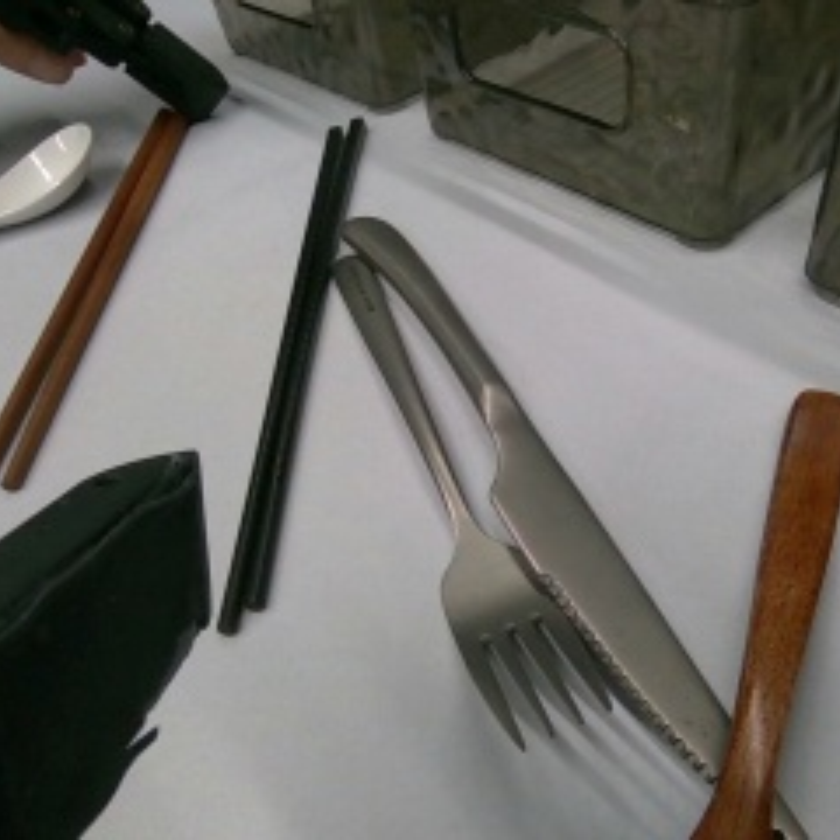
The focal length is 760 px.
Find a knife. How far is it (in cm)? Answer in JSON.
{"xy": [579, 565], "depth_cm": 17.0}
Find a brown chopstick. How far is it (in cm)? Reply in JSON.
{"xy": [64, 316], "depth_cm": 26.8}
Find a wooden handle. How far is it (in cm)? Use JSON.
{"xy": [817, 456], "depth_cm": 17.8}
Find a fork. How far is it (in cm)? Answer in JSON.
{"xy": [512, 624], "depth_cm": 16.4}
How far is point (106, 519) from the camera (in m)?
0.072
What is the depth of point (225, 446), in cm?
21.8
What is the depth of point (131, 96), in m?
0.403
